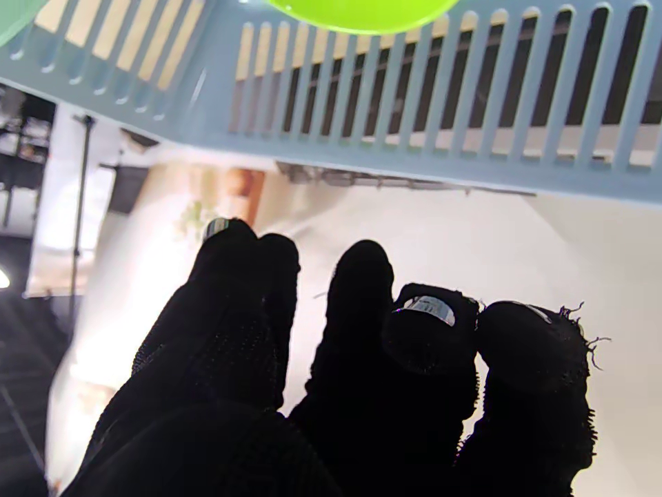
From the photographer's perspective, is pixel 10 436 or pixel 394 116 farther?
pixel 10 436

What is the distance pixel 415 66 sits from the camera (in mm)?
302

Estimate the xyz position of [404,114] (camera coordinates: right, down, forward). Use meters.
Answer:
(0.057, -0.105, 0.304)

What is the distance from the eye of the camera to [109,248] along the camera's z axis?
39.45 inches

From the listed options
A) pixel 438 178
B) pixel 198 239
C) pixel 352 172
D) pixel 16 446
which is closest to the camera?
pixel 438 178

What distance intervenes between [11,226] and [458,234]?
4.280 metres

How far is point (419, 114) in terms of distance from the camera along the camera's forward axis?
312 mm

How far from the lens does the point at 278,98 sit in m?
0.353

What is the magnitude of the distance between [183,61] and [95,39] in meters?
0.080

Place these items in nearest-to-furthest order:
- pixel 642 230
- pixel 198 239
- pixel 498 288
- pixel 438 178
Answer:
1. pixel 438 178
2. pixel 642 230
3. pixel 498 288
4. pixel 198 239

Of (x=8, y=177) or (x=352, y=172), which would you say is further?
(x=8, y=177)

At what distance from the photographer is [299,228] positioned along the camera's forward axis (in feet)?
2.065

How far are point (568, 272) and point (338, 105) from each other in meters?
0.262

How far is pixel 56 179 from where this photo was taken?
7.942 feet

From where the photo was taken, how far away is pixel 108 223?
1049 mm

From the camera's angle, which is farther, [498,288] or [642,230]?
[498,288]

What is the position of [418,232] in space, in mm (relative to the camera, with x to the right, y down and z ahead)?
(107, -20, 480)

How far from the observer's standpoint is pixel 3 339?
146.08 inches

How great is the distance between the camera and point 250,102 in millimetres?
362

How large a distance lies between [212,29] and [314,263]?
0.348 metres

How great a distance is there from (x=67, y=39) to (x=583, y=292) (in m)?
0.473

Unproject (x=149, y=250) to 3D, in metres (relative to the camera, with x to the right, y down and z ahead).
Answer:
(-0.432, 0.004, 0.871)

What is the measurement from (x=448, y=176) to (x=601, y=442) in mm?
264
